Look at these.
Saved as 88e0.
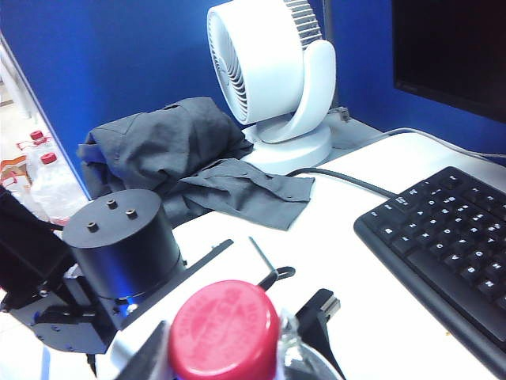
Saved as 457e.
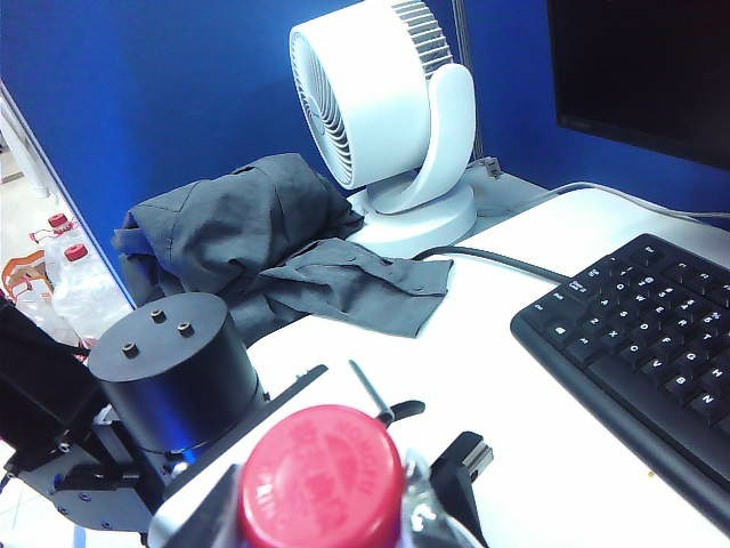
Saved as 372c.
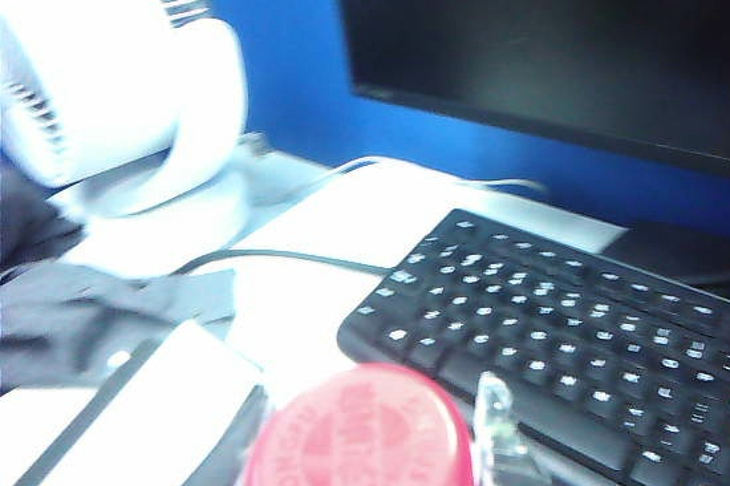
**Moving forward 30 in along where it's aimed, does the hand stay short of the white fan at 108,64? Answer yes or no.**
no

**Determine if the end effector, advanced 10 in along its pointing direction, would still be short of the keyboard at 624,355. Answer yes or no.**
no

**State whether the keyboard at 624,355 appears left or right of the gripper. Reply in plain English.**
Relative to the gripper, the keyboard at 624,355 is on the right.

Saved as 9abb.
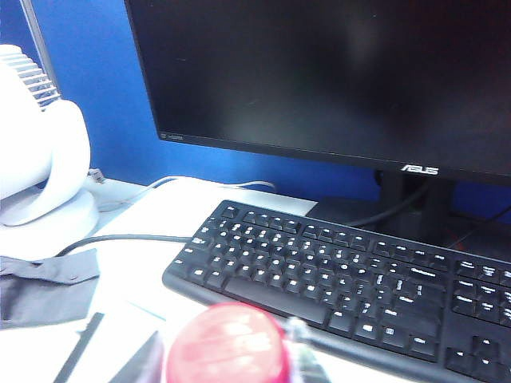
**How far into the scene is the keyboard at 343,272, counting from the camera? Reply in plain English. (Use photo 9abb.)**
From the lens, the keyboard at 343,272 is about 15.1 in away.

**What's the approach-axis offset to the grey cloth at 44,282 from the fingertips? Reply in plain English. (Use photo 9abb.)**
The fingertips would come level with the grey cloth at 44,282 after a forward move of 9.1 in.

